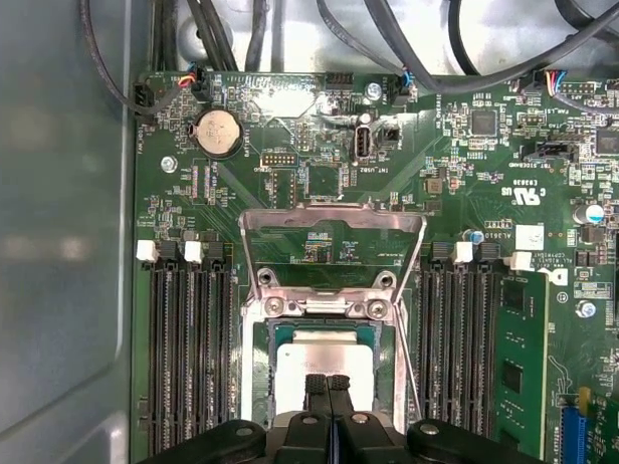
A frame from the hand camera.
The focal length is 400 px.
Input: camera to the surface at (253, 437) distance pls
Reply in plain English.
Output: Estimated at 101 mm.
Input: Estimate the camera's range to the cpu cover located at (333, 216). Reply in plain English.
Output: 184 mm or so.
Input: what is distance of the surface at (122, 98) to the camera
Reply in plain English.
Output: The surface at (122, 98) sits about 160 mm away.
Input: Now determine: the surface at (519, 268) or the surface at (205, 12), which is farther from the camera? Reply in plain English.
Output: The surface at (205, 12) is farther.
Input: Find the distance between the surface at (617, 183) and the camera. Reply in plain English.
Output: I'd say 185 mm.
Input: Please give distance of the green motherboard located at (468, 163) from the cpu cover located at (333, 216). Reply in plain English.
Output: roughly 68 mm
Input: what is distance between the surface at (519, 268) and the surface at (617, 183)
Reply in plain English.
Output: About 71 mm, straight-line.
